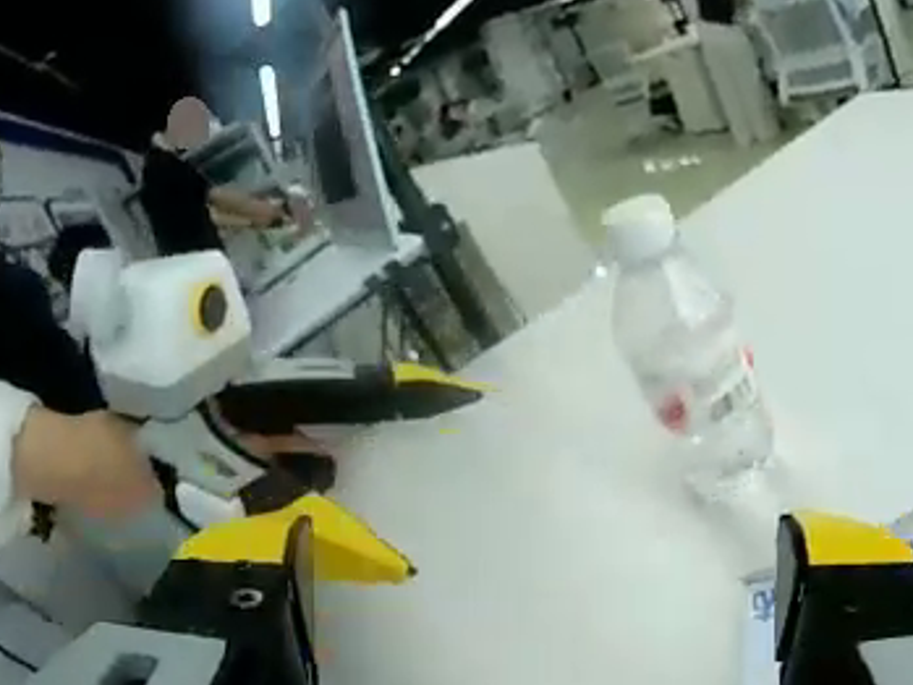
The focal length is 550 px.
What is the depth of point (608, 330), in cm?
52.6
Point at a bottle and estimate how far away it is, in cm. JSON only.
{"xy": [691, 359], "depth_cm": 24.0}
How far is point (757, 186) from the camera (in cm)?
68.3
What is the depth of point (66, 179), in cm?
292.2
